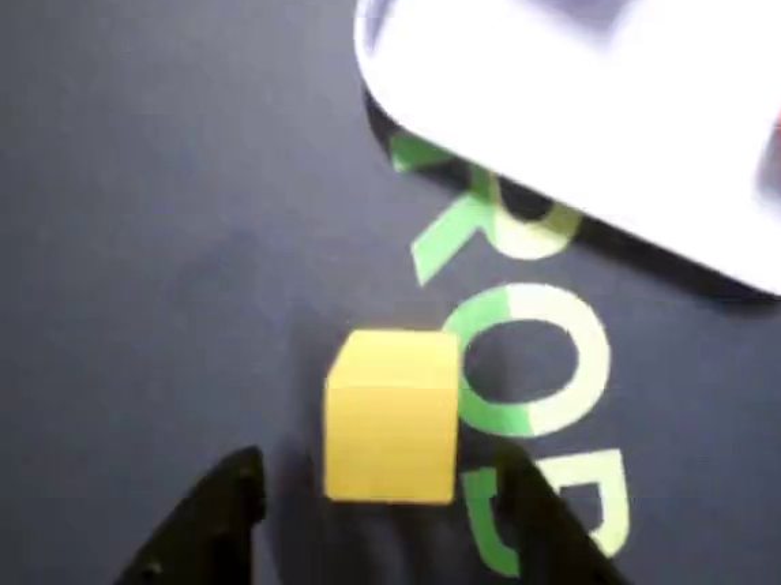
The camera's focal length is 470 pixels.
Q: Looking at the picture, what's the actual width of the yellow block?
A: 1.1 in
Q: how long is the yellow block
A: 1.6 in
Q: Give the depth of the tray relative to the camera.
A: 4.6 in
